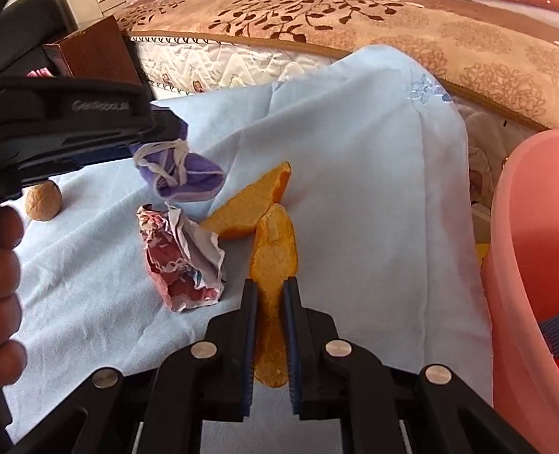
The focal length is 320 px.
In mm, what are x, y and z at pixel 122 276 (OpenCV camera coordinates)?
(-100, 33, 189)

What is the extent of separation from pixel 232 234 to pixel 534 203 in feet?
0.713

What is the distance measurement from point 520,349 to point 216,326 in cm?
11.6

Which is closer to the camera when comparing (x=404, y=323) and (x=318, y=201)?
(x=404, y=323)

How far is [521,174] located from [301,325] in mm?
160

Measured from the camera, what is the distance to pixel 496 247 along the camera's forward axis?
12.0cm

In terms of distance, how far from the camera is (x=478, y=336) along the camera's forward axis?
0.125 meters

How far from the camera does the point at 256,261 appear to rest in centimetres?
13.3

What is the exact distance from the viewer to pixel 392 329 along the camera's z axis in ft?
0.447

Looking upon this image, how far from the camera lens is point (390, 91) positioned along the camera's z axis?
0.788ft

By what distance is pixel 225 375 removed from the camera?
74mm

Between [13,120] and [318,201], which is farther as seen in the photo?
[318,201]

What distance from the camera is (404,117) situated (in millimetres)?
224

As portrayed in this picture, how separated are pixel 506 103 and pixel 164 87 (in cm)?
84.6

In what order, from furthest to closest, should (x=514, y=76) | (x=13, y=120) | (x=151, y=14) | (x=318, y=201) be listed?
(x=151, y=14), (x=514, y=76), (x=318, y=201), (x=13, y=120)

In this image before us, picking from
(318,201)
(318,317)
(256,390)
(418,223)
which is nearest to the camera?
(318,317)

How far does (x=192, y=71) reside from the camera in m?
0.666

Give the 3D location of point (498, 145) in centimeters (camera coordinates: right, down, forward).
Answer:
(26.7, -9.4, 31.5)

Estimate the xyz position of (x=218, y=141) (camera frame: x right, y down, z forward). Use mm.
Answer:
(-47, -65, 238)

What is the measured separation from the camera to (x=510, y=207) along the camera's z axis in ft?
0.429

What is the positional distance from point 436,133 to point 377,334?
0.514ft

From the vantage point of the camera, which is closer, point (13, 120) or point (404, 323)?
point (13, 120)

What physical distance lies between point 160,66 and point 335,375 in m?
0.887
